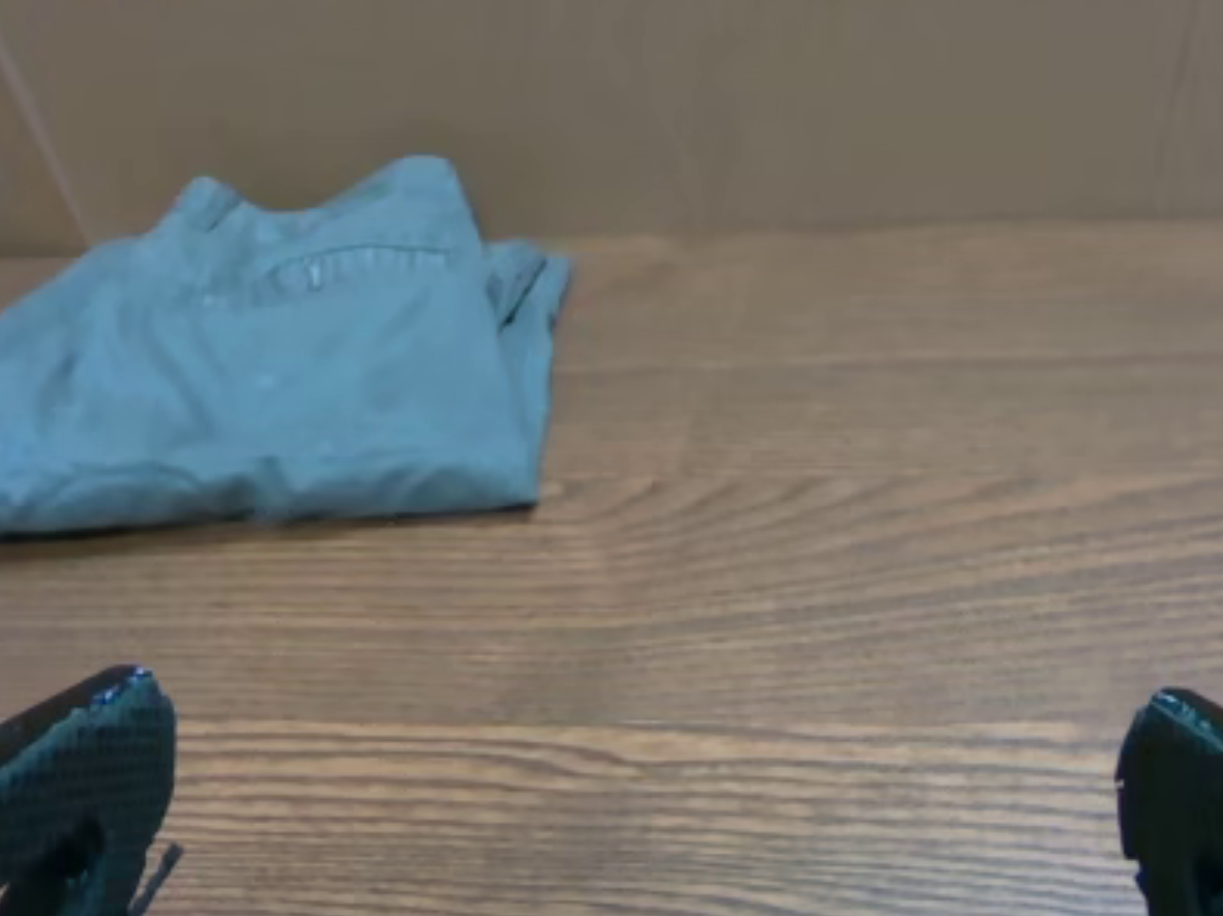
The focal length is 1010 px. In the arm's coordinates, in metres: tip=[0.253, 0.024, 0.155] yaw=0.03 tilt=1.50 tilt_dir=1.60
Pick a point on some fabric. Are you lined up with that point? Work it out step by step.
Fabric: at (268, 364)
Going straight down, the gripper lands: below the image
Offset right in the image ≈ -0.176 m
Offset up in the image ≈ 0.316 m
Image right, in the arm's axes = (cos(yaw), sin(yaw)) = (cos(0.03), sin(0.03)) = (1.000, 0.030)
Image up, in the arm's axes = (-sin(yaw), cos(yaw)) = (-0.030, 1.000)
Move = offset right × image right + offset up × image up = -0.176 × (1.000, 0.030) + 0.316 × (-0.030, 1.000) = (-0.185, 0.311) m
Goal = tip + move = (0.253, 0.024) + (-0.185, 0.311) = (0.068, 0.335) m
Distance to move = √((-0.185)² + 0.311²) = 0.362 m
Lined up (within 0.02 m)? 0.362 ≥ 0.02, so no
